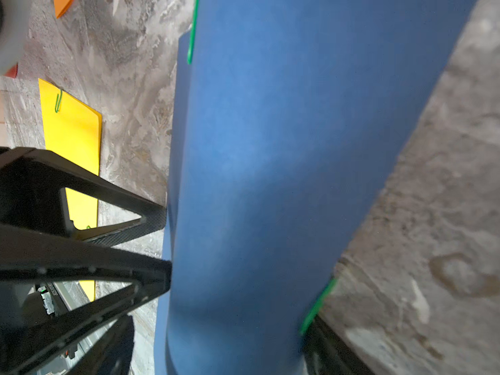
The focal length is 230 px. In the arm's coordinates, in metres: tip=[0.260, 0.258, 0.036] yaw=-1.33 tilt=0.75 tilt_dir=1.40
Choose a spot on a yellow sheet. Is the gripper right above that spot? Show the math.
Yellow sheet: pixel (72, 125)
Where the gripper would land: (254, 298)
Error right in the picture ≈ -0.217 m
Error up in the picture ≈ 0.092 m
Picture right, in the arm's axes = (cos(yaw), sin(yaw)) = (cos(-1.33), sin(-1.33)) = (0.238, -0.971)
Picture up, in the arm's axes = (-sin(yaw), cos(yaw)) = (0.971, 0.238)
Move = error right × picture right + error up × picture up = -0.217 × (0.238, -0.971) + 0.092 × (0.971, 0.238) = (0.038, 0.233) m
Goal = tip + move = (0.260, 0.258) + (0.038, 0.233) = (0.298, 0.491) m
Length of the move = √(0.038² + 0.233²) = 0.236 m
Lined up (within 0.02 m)? 0.236 ≥ 0.02, so no
